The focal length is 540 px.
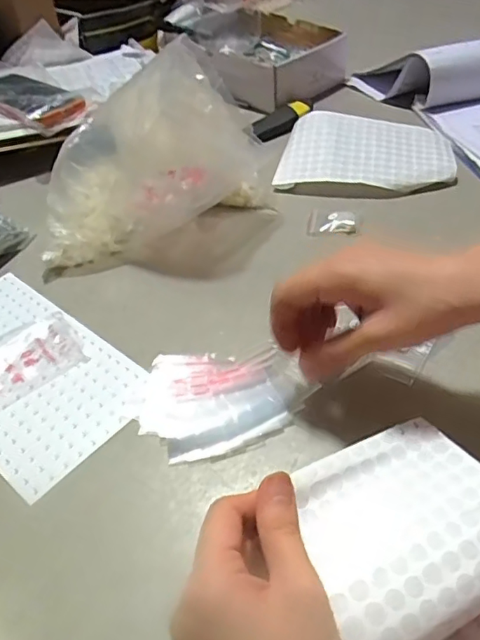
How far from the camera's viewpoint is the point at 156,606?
0.314 meters

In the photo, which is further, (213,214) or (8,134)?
(8,134)

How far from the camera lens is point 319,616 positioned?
0.796 feet

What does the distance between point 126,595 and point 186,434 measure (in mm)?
108

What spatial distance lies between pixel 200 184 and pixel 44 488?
32.2cm

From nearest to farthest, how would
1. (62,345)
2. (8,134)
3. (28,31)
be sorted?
(62,345), (8,134), (28,31)

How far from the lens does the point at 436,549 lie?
281mm

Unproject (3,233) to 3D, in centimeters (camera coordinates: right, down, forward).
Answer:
(-23.5, -8.6, 55.0)

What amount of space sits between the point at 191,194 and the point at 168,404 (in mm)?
240

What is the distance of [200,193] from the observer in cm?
55.6

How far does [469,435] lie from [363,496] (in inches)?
4.89

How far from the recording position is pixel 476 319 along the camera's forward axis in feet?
1.022

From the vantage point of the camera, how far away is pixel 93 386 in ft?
1.433

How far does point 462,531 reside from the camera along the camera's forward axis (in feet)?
0.938

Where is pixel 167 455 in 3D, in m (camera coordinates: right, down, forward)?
(-0.051, 0.095, 0.382)

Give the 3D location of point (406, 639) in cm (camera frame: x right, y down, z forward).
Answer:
(7.9, 15.1, 25.4)

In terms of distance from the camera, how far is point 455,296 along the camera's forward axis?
1.008 feet

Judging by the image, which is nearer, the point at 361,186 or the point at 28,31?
the point at 361,186

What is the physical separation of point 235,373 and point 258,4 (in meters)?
0.924

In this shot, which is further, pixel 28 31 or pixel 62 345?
pixel 28 31

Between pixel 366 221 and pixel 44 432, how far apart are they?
1.252 feet

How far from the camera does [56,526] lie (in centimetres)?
35.4

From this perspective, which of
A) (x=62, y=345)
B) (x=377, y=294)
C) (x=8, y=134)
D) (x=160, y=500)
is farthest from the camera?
(x=8, y=134)
